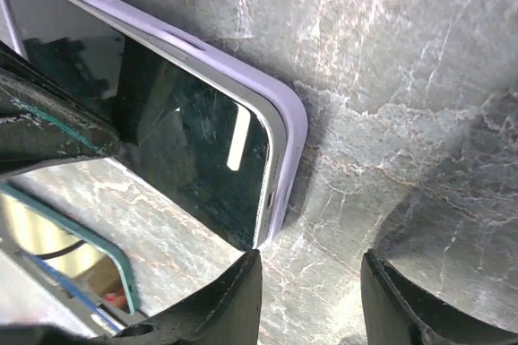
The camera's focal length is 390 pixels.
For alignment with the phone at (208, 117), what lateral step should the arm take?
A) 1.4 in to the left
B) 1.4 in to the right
A

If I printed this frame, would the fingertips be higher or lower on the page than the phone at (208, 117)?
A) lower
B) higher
A

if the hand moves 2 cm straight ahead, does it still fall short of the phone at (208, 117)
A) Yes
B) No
A

